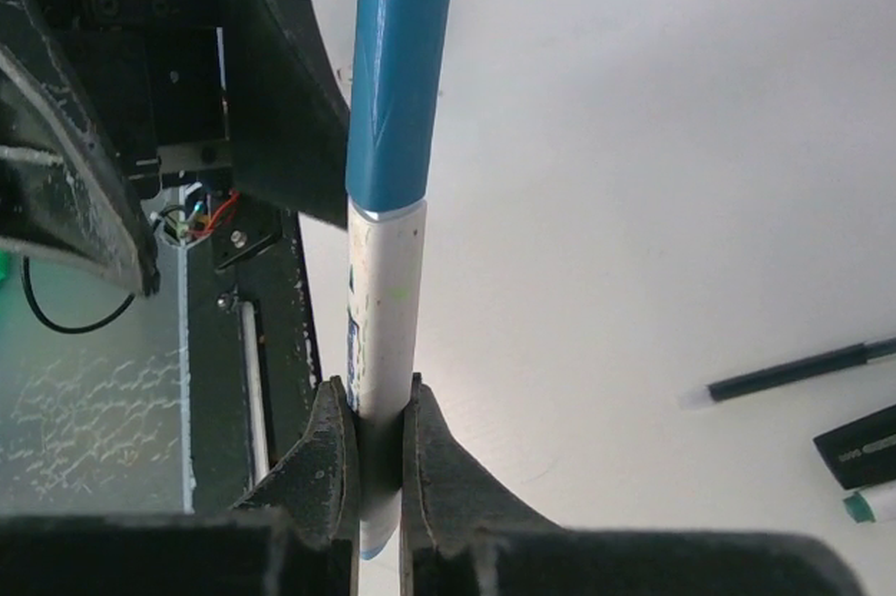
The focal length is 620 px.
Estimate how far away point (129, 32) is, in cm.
17.8
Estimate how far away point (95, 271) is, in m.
0.137
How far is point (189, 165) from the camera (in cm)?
20.6
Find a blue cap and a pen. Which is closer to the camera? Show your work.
Blue cap: at (409, 25), depth ~ 7.8 cm
Pen: at (856, 354), depth ~ 26.8 cm
Compare the depths: 7.8 < 26.8
Closer: blue cap
